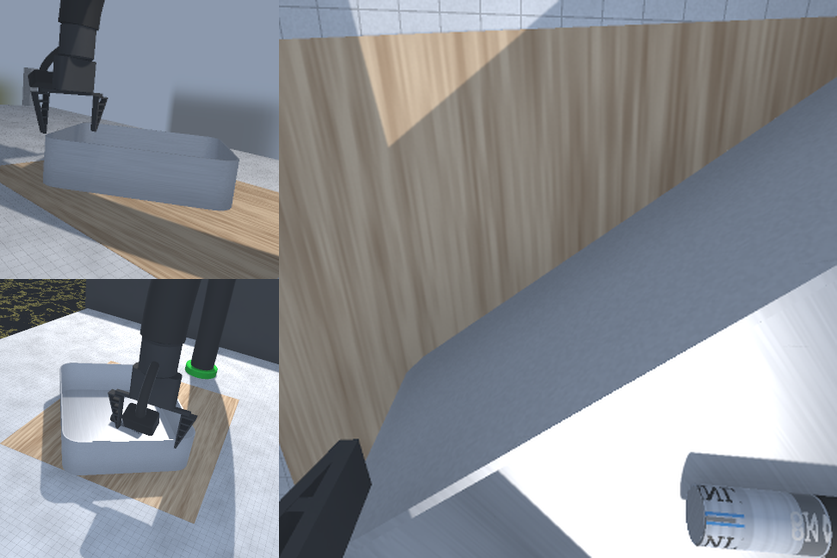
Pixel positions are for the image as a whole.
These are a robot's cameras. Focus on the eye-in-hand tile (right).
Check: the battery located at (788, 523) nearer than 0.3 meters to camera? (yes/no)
yes
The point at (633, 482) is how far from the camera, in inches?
Roughly 7.3 inches.
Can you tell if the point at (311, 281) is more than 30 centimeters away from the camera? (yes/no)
no
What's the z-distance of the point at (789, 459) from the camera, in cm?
Maybe 18.1 centimeters.
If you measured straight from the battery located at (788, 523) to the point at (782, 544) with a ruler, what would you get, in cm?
Around 0.7 centimeters.
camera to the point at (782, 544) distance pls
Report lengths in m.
Maybe 0.169 meters.
